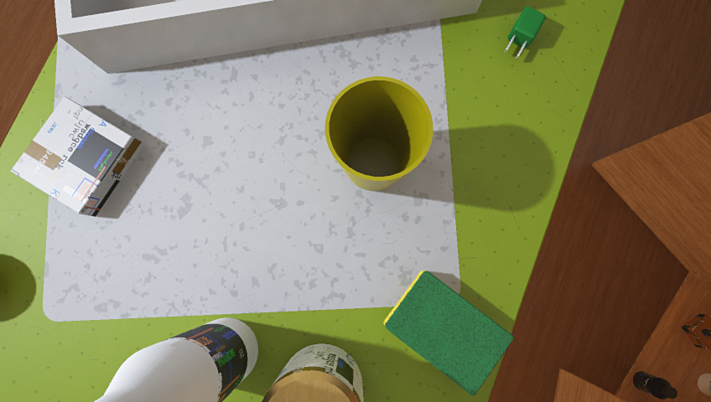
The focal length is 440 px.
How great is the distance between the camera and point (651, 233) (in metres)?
1.333

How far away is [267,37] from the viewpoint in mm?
425

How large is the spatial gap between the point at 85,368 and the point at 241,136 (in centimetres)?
25.8

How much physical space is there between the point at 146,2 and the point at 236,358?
0.366 m

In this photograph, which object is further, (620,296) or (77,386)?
(620,296)

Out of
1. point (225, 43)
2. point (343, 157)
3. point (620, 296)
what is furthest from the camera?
point (620, 296)

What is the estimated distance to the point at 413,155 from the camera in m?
0.353

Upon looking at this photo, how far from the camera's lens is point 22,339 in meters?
0.404

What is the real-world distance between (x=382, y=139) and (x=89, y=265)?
0.304 metres

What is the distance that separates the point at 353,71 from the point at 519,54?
0.163 meters

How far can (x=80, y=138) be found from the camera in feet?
1.323

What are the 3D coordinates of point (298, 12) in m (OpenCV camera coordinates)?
(-0.051, -0.170, 0.395)

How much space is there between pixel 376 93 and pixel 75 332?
350mm

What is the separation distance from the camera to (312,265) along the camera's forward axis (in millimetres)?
413

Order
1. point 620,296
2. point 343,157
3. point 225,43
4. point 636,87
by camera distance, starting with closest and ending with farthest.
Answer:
1. point 343,157
2. point 225,43
3. point 620,296
4. point 636,87

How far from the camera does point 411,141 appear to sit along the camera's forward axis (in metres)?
0.368

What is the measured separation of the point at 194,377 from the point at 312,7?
313mm

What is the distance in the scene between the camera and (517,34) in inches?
16.83

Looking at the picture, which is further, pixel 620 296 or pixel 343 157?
pixel 620 296

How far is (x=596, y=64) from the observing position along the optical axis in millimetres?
441

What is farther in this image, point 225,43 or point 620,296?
point 620,296

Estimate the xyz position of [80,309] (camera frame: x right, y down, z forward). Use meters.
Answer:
(-0.257, 0.101, 0.407)

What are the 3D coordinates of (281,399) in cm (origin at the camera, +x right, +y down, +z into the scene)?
(-5.0, 13.3, 29.2)
